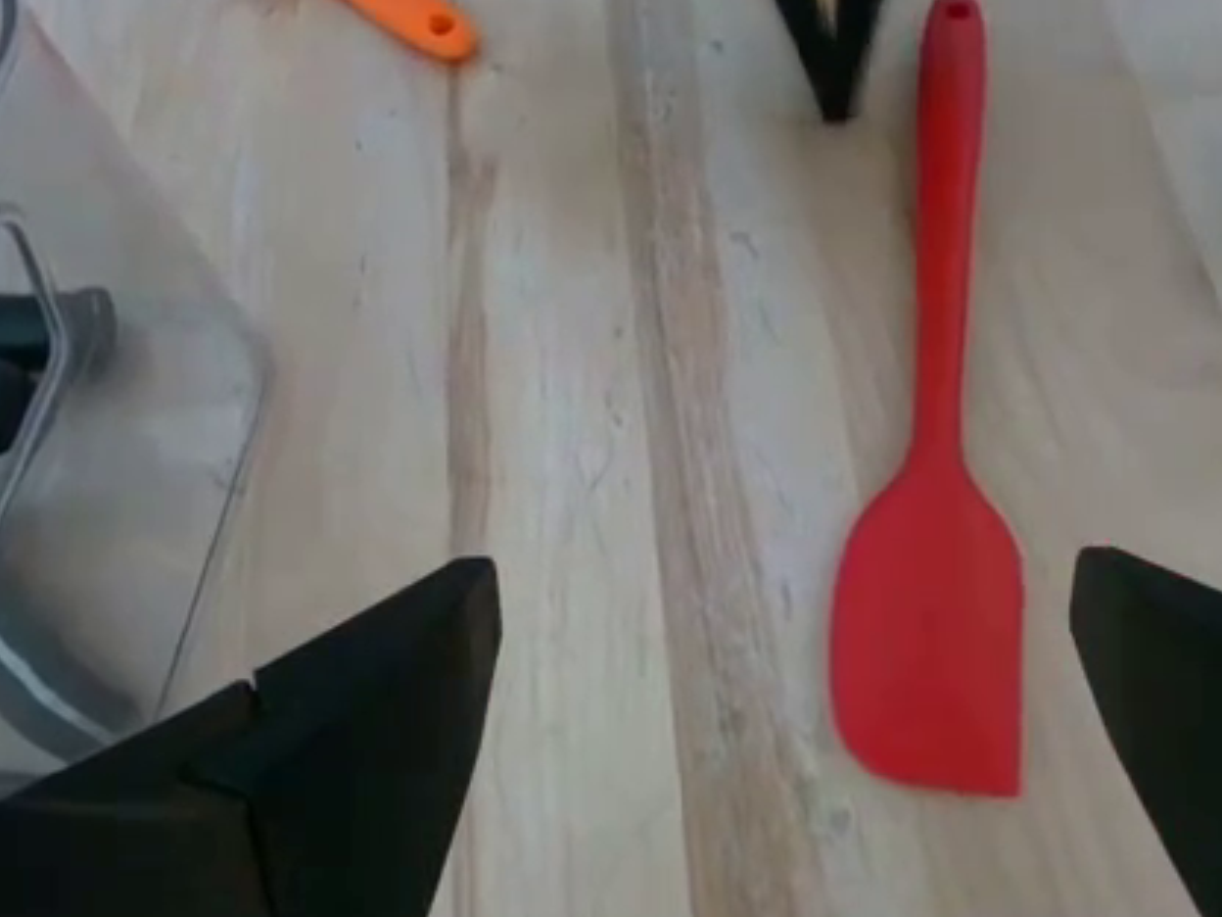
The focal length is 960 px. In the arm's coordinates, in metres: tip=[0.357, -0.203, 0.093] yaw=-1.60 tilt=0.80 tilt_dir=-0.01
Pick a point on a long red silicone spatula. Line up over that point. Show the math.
Long red silicone spatula: pixel (935, 556)
Where the gripper would land: (751, 716)
Offset right in the image: about 0.038 m
Offset up in the image: about 0.030 m
Image right, in the arm's axes = (cos(yaw), sin(yaw)) = (cos(-1.60), sin(-1.60)) = (-0.029, -1.000)
Image up, in the arm's axes = (-sin(yaw), cos(yaw)) = (1.000, -0.029)
Move = offset right * image right + offset up * image up = 0.038 * (-0.029, -1.000) + 0.030 * (1.000, -0.029) = (0.029, -0.039) m
Goal = tip + move = (0.357, -0.203) + (0.029, -0.039) = (0.386, -0.242) m
Distance to move = sqrt(0.029^2 + (-0.039)^2) = 0.049 m
Lined up already (within 0.02 m)? 0.049 >= 0.02, so no
